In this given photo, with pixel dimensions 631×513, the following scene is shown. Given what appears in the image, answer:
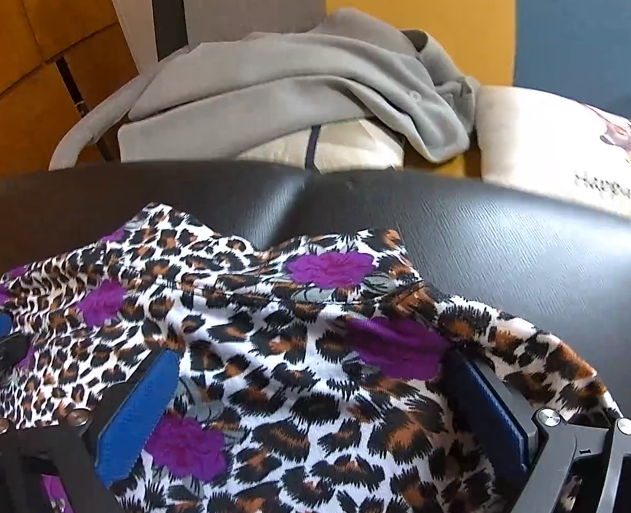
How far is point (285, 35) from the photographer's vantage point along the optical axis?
1.535ft

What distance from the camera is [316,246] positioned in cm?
15.3

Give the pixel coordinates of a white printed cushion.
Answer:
[589,159]

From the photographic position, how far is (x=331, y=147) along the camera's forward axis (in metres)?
0.400

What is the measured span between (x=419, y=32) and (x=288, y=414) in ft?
1.889

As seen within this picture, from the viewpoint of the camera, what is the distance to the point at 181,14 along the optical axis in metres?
0.607

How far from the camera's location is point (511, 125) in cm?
38.3

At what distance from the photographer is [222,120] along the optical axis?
1.366ft

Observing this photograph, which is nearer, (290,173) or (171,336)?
(171,336)

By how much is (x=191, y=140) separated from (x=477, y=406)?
1.521 feet

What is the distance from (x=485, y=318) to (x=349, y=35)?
52.1 cm

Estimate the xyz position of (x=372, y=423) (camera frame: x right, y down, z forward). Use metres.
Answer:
(0.021, 0.060, 0.103)

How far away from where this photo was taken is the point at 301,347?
12.1 cm

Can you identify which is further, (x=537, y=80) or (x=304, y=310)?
(x=537, y=80)

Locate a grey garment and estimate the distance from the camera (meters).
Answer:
(301, 86), 0.404 meters

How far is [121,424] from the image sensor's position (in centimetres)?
6.6

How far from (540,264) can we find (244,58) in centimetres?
50.8

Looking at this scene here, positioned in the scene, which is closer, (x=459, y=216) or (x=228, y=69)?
(x=459, y=216)

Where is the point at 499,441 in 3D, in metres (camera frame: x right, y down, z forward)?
(0.051, 0.051, 0.067)
